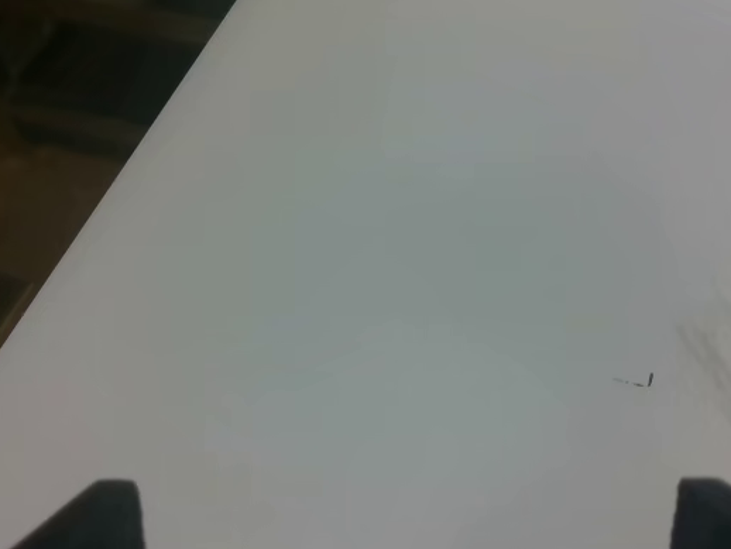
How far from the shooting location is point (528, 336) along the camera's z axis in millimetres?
434

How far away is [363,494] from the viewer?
39.5cm

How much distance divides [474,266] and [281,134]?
0.15 metres

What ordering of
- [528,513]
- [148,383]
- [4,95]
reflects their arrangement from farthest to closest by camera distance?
[4,95]
[148,383]
[528,513]

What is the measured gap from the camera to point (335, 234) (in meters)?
0.48

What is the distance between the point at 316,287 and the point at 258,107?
0.471ft

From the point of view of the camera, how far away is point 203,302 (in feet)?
1.52

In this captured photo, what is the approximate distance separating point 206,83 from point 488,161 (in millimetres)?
192

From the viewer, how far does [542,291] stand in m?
0.45

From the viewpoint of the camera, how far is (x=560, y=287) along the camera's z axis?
449 millimetres

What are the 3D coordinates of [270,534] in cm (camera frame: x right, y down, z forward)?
(-4.3, 11.8, 38.8)

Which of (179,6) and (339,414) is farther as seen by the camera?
(179,6)

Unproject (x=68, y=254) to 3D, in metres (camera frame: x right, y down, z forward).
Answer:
(-0.166, -0.011, 0.487)

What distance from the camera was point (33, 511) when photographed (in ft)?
1.32

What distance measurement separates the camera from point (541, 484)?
39.0cm

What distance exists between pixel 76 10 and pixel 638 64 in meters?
1.52

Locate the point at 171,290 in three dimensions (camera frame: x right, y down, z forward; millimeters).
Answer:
(-105, 9, 469)

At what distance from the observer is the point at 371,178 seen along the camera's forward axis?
504mm

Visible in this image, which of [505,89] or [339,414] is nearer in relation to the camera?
[339,414]

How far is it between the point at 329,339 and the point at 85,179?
3.957 feet

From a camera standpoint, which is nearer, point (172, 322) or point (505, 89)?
point (172, 322)

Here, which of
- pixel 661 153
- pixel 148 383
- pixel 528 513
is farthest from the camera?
pixel 661 153

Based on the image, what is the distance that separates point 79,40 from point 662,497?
1.62 meters
